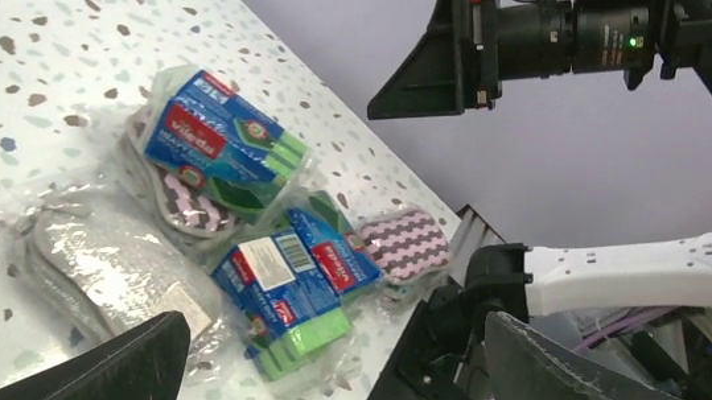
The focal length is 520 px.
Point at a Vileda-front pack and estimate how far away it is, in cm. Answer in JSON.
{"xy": [209, 136], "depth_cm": 42.4}
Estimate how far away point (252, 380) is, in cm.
46.3
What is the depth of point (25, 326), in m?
0.376
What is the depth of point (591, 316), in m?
0.857
